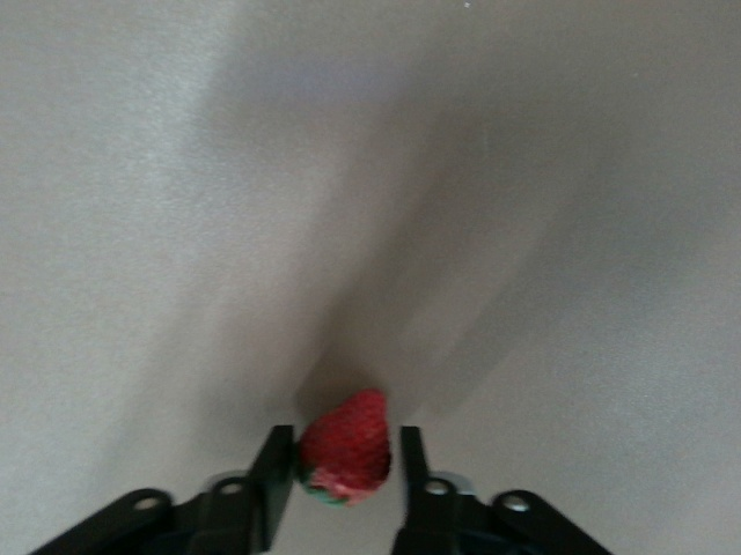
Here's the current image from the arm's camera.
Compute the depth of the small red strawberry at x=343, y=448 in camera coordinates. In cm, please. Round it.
Approximately 14 centimetres.
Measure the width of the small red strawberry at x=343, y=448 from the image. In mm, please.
Approximately 30 millimetres.
